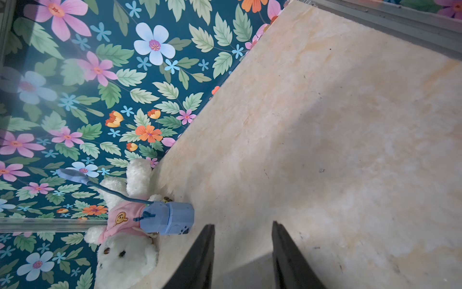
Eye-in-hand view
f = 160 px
With the gripper as reference, the small toy at (170, 221) sits to the left.
The small toy at (170, 221) lies ahead of the gripper tips, along the gripper axis, by 16.0 centimetres.
